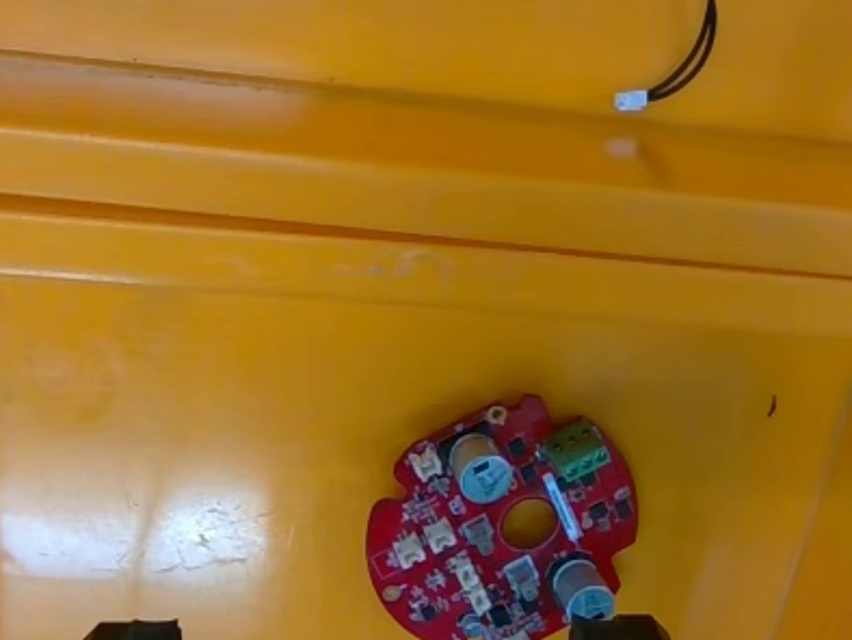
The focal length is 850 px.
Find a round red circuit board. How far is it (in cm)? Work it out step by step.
Position in the image: (444, 565)
Endpoints: (388, 611), (611, 444)
Apparent size = √((611 - 388)² + (611 - 444)²) = 279 px
Actual size ≈ 9.1 cm
Depth = focal length × actual size / apparent size = 850 × 9.1 / 279 = 27.7 cm
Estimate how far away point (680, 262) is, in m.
0.19
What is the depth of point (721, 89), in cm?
24.0
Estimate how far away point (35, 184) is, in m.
0.18
